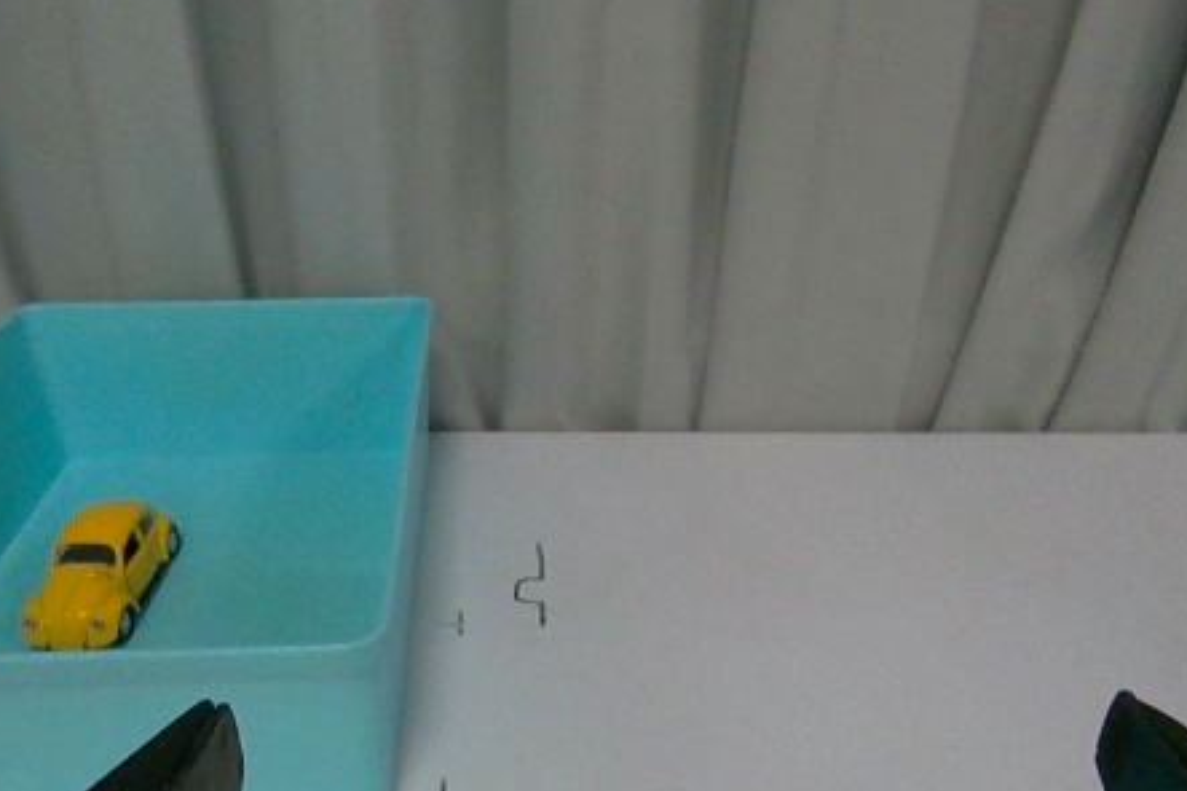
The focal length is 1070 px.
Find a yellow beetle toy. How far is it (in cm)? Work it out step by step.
Pixel: (105, 575)
Edge pixels: (55, 555), (141, 604)
Span in the image = sqrt((141 - 55)**2 + (604 - 555)**2) = 99 px
Physical span ~ 4.5 cm
Distance = focal length * physical span / span in the image = 1070 * 4.5 / 99 = 48.6 cm
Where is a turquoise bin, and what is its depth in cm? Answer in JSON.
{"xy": [346, 714], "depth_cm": 36.4}
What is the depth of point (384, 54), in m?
0.523
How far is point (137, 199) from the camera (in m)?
0.549
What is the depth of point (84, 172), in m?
0.538
